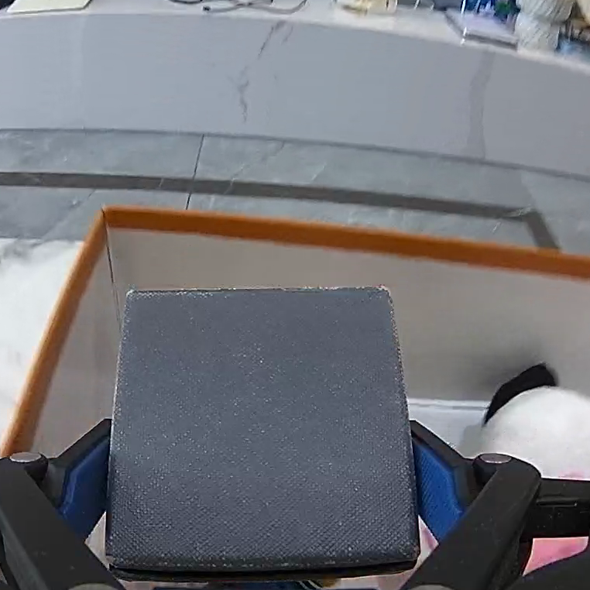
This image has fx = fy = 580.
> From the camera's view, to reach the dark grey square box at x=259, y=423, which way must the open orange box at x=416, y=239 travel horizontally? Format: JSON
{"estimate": "left"}
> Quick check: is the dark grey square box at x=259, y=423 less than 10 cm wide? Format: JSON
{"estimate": true}
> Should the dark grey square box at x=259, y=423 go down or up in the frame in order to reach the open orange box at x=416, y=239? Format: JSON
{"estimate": "up"}
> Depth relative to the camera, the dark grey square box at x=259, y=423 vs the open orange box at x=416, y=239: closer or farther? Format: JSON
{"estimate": "closer"}
